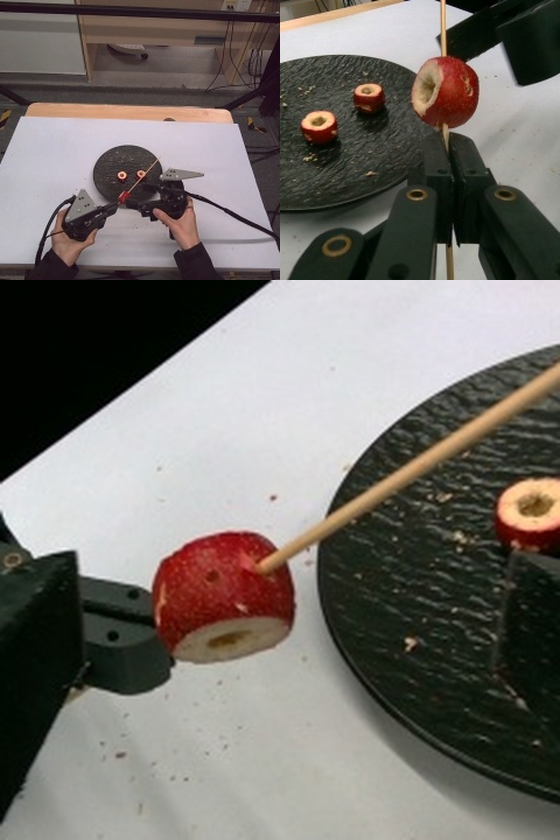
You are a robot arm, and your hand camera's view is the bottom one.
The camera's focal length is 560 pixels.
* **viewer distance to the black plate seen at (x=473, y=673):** 0.184 metres
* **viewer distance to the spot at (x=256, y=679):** 0.234 metres
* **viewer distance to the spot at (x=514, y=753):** 0.158 metres
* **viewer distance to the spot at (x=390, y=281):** 0.431 metres
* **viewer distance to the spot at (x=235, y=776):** 0.208 metres
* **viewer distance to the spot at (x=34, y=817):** 0.229 metres
